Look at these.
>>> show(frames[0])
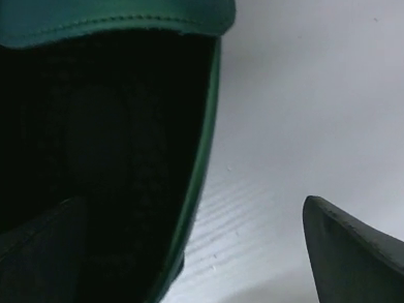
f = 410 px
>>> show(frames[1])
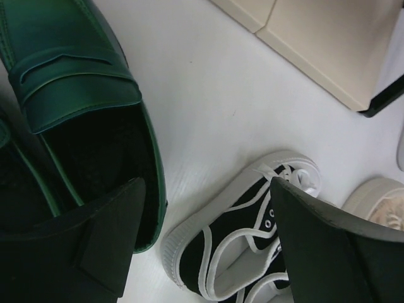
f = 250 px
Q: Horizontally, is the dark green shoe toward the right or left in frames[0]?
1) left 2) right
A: 1)
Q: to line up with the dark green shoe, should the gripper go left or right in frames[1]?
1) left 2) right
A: 1)
